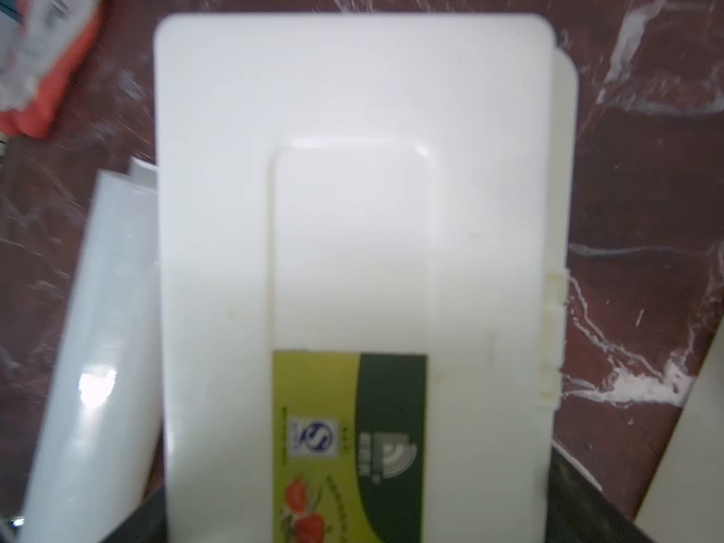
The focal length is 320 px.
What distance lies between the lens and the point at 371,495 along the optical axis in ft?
0.213

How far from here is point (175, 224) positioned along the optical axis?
0.206ft

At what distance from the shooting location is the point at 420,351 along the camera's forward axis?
0.063 meters

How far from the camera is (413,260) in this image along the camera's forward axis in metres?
0.062

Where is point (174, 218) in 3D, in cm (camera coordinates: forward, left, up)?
(6.3, 3.6, 1.0)

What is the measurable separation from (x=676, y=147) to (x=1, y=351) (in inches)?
23.00

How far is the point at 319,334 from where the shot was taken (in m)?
0.064

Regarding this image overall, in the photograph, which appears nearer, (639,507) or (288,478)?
(288,478)

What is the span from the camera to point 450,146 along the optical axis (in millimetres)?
60

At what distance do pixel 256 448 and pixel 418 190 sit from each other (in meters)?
0.058

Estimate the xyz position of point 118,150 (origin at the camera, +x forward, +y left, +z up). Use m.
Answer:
(0.288, 0.215, 0.099)

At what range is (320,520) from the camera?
6.6 cm

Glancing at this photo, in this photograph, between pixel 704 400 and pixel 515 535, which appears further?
pixel 704 400

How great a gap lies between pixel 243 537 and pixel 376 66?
0.091m

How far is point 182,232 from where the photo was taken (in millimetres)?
63

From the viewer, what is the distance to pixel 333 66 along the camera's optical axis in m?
0.060

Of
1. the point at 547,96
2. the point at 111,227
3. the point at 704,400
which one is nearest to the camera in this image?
the point at 547,96

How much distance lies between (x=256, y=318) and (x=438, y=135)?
4.9cm

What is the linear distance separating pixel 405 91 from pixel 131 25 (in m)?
0.348

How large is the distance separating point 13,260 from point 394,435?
46.1cm

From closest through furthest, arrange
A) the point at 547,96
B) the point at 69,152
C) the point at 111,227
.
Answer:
the point at 547,96 < the point at 111,227 < the point at 69,152

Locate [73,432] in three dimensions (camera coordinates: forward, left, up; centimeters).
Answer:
(21.8, 19.0, -9.9)

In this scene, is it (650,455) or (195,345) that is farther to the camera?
(650,455)
